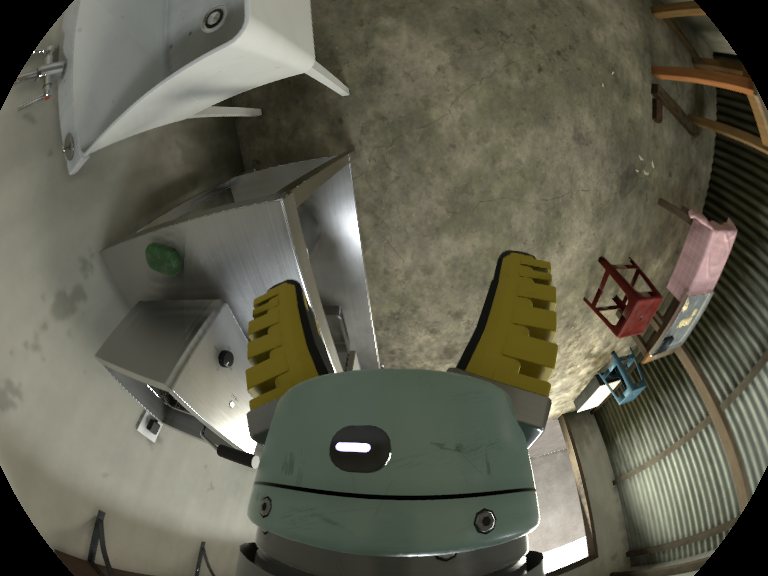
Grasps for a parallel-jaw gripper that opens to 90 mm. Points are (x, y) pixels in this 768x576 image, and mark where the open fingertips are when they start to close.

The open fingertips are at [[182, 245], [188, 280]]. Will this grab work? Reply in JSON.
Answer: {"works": false, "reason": "slips"}

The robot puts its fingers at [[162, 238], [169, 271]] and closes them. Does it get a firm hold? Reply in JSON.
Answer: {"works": true}

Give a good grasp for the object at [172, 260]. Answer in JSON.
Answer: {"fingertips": [[152, 237], [184, 265]]}

